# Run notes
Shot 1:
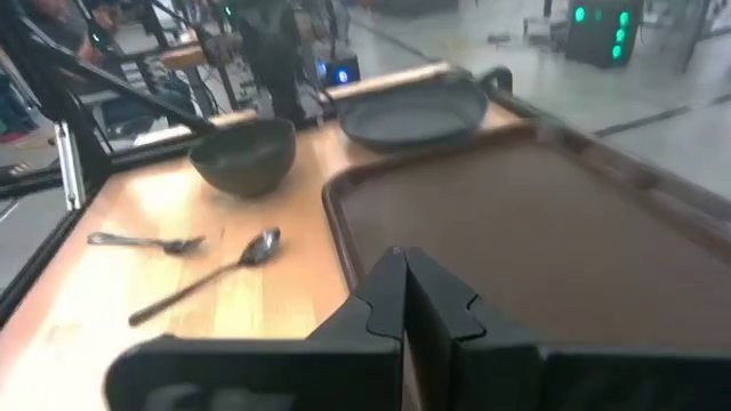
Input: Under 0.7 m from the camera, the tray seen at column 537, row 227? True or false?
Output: True.
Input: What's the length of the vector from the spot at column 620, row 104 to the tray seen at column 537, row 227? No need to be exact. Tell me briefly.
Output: About 2.65 m, straight-line.
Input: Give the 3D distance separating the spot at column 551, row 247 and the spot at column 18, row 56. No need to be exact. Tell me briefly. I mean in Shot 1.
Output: That's roughly 0.78 m.
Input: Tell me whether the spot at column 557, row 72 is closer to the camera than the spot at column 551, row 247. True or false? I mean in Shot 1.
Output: False.
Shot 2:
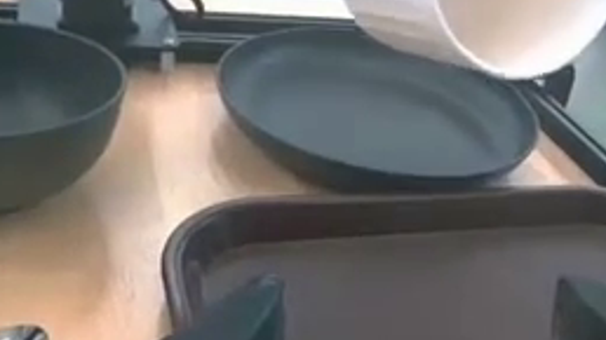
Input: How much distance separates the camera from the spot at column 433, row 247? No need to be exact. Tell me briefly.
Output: Estimated at 0.47 m.
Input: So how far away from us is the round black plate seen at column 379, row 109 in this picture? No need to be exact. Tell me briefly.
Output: Approximately 0.63 m.
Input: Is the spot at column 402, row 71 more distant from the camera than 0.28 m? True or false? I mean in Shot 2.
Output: True.
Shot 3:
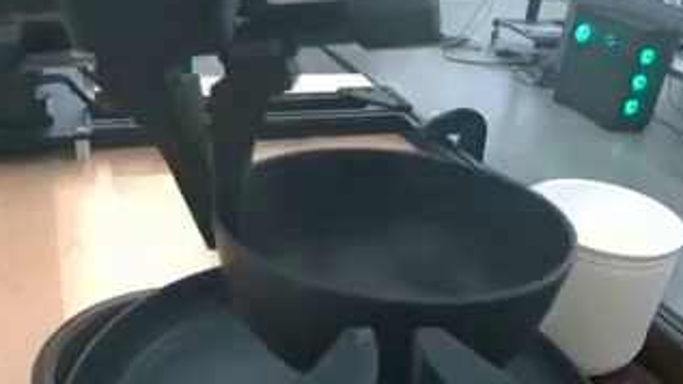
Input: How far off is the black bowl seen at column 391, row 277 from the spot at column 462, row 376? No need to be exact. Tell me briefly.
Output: roughly 0.24 m
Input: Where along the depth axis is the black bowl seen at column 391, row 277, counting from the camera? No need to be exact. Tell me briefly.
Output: It's about 0.32 m away.
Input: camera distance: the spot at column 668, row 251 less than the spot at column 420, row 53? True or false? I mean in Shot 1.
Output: True.
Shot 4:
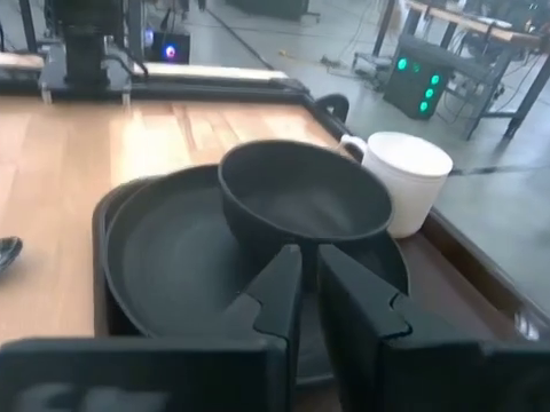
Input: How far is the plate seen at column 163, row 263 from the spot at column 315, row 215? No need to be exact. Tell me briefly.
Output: It comes to 0.15 m.
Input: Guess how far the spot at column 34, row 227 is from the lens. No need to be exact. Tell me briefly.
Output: Approximately 0.33 m.
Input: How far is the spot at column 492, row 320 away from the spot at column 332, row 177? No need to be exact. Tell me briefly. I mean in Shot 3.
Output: About 0.13 m.
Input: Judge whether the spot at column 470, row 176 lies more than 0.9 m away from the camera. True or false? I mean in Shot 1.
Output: False.
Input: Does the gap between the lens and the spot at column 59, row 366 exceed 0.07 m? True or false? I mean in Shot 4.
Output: False.
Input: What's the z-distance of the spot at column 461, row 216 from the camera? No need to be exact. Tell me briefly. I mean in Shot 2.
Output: 0.49 m or so.
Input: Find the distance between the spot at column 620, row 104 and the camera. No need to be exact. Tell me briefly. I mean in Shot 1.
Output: It's about 2.44 m away.
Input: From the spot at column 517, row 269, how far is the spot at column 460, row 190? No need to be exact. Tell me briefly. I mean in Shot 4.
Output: Roughly 0.71 m.
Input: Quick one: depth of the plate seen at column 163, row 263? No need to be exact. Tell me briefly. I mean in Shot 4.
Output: 0.32 m, roughly.
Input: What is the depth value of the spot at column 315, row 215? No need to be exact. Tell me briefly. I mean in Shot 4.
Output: I'd estimate 0.38 m.
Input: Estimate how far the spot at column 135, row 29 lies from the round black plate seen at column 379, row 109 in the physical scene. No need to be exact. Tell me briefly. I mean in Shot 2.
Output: Estimated: 0.21 m.
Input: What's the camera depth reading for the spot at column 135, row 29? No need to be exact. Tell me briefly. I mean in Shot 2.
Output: Depth: 0.65 m.
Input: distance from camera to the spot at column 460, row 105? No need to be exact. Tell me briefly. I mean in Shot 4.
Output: Looks like 3.48 m.
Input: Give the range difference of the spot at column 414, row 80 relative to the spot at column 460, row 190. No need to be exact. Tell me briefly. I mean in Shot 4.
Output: Around 0.82 m, I think.
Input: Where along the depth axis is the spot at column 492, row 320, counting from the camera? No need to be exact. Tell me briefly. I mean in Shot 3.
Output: The depth is 0.24 m.
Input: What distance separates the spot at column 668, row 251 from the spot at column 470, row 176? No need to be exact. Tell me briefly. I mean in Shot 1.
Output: Roughly 0.22 m in a straight line.
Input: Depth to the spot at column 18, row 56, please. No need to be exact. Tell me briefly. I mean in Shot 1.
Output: Looks like 0.56 m.
